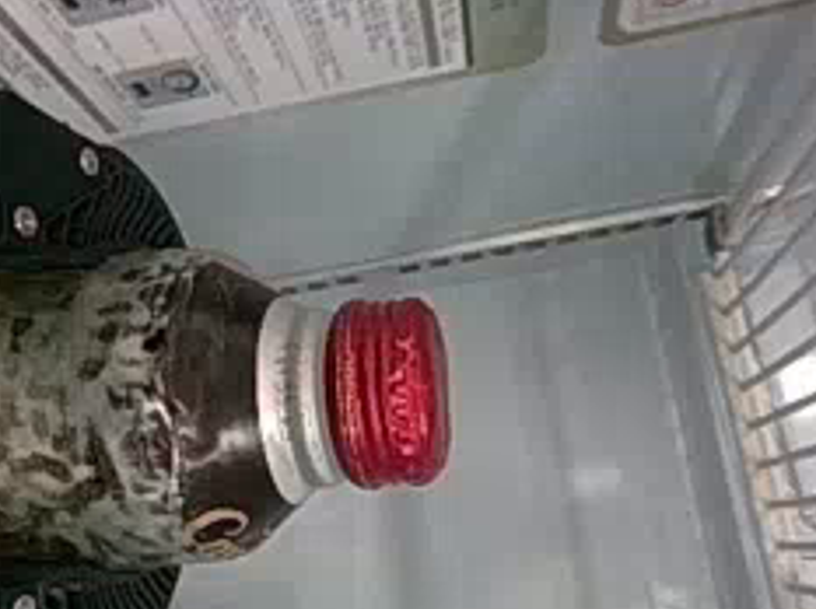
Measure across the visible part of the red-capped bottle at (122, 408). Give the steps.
Actual size ≈ 5.7 cm
Edges: (121, 261), (125, 565)
Apparent size = √((125 − 121)² + (565 − 261)²) = 304 px
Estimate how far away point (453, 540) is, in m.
0.35
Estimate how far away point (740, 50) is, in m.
0.22
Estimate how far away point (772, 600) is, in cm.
31.2
